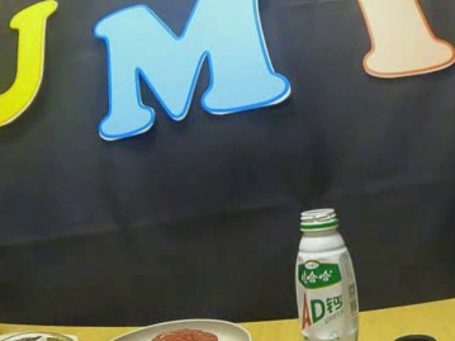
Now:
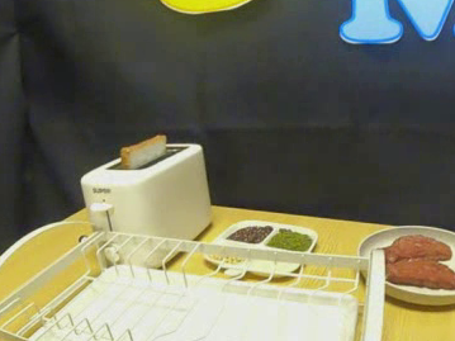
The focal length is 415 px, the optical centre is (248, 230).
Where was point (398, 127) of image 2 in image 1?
[158, 217]
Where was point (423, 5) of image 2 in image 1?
[172, 83]
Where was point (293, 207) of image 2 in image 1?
[71, 319]
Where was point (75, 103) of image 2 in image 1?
out of view
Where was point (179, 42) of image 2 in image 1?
out of view
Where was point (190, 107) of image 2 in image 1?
out of view
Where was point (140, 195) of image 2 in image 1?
out of view
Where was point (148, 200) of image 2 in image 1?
out of view
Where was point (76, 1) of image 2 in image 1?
out of view
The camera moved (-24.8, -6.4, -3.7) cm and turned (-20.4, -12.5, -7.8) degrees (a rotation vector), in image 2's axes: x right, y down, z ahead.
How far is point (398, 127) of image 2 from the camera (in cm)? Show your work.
Match in image 1: (158, 217)
Lens distortion: too large to triangulate
Estimated depth ≈ 68.1 cm
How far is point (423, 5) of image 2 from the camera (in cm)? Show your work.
Match in image 1: (172, 83)
Lens distortion: too large to triangulate
Estimated depth ≈ 56.5 cm
